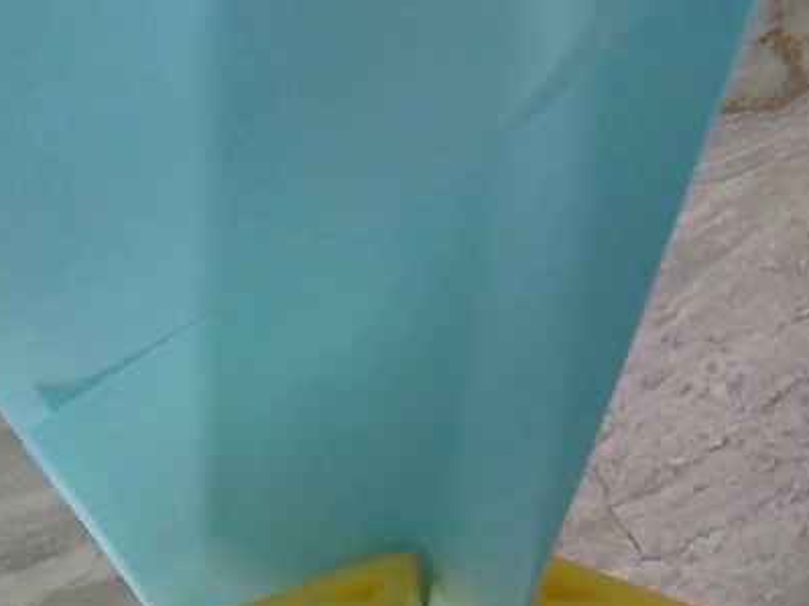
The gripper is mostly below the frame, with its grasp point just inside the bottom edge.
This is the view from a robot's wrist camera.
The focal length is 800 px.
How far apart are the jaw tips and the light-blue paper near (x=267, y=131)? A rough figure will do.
Around 6 centimetres.

